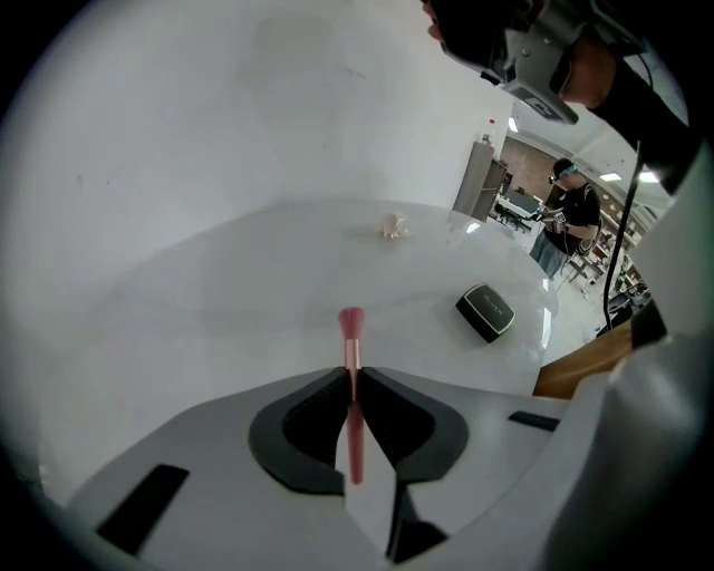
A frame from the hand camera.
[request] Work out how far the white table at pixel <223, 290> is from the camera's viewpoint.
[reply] approximately 7.6 inches
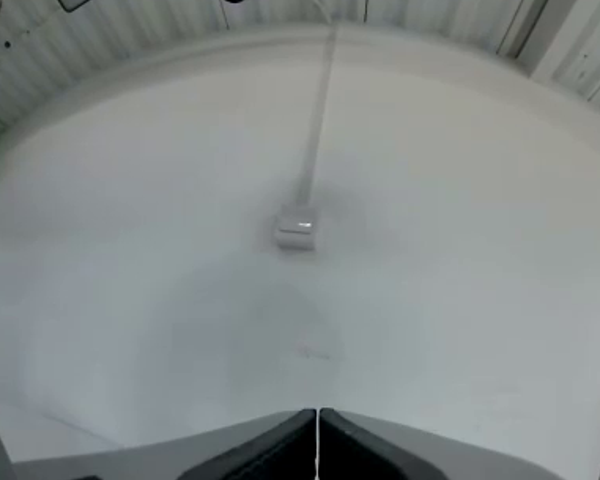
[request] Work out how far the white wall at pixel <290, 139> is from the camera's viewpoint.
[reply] approximately 27.3 inches
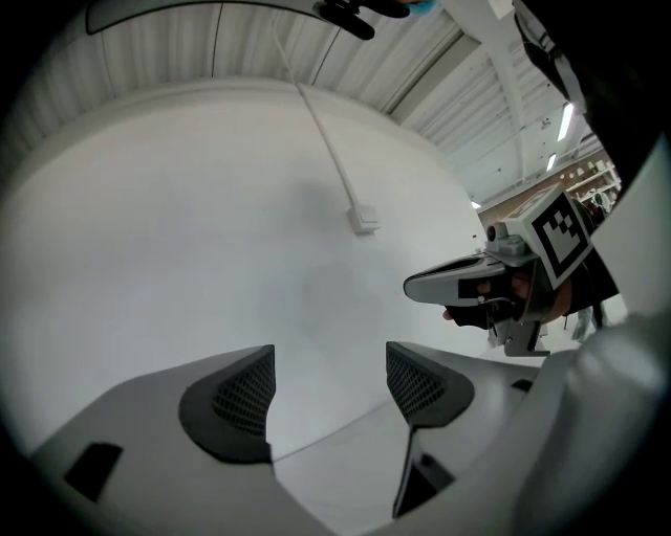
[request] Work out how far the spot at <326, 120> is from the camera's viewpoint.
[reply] approximately 26.1 inches
